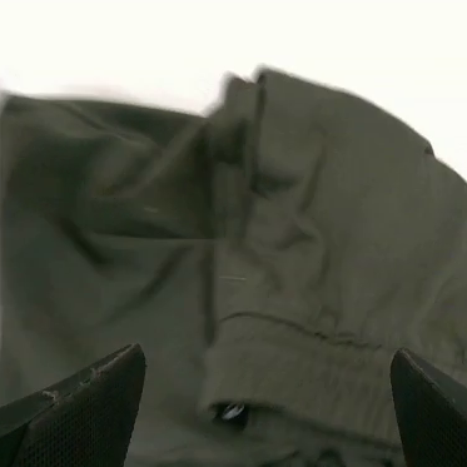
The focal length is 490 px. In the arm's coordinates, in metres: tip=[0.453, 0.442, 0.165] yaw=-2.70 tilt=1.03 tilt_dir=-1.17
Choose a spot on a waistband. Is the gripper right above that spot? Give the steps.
Waistband: pixel (374, 386)
Spot straight below the gripper: (262, 362)
Offset right in the image ~ 0.054 m
Offset up in the image ~ -0.010 m
Image right, in the arm's axes = (cos(yaw), sin(yaw)) = (cos(-2.70), sin(-2.70)) = (-0.904, -0.427)
Image up, in the arm's axes = (-sin(yaw), cos(yaw)) = (0.427, -0.904)
Move = offset right * image right + offset up * image up = 0.054 * (-0.904, -0.427) + (-0.010) * (0.427, -0.904) = (-0.053, -0.014) m
New position = tip + move = (0.453, 0.442) + (-0.053, -0.014) = (0.400, 0.428) m
Length of the move = sqrt((-0.053)**2 + (-0.014)**2) = 0.055 m
Lined up (within 0.02 m)? 0.055 >= 0.02, so no
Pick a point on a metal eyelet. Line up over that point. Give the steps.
Metal eyelet: pixel (233, 415)
Spot straight below the gripper: (262, 362)
Offset right in the image ~ -0.014 m
Offset up in the image ~ -0.024 m
Image right, in the arm's axes = (cos(yaw), sin(yaw)) = (cos(-2.70), sin(-2.70)) = (-0.904, -0.427)
Image up, in the arm's axes = (-sin(yaw), cos(yaw)) = (0.427, -0.904)
Move = offset right * image right + offset up * image up = -0.014 * (-0.904, -0.427) + (-0.024) * (0.427, -0.904) = (0.002, 0.028) m
New position = tip + move = (0.453, 0.442) + (0.002, 0.028) = (0.455, 0.470) m
Length of the move = sqrt(0.002**2 + 0.028**2) = 0.028 m
Lined up before moving (within 0.02 m)? 0.028 >= 0.02, so no
